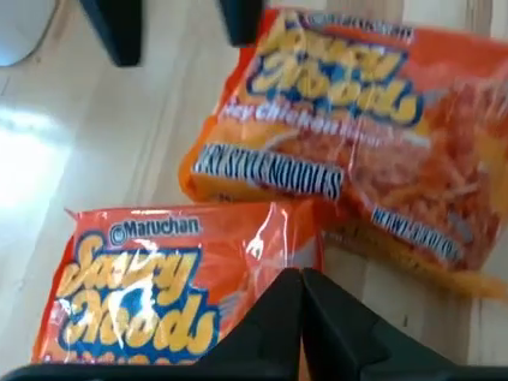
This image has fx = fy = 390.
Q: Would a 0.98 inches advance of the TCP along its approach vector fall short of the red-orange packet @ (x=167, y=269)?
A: Yes
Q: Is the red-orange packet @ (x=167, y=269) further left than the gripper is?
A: Yes
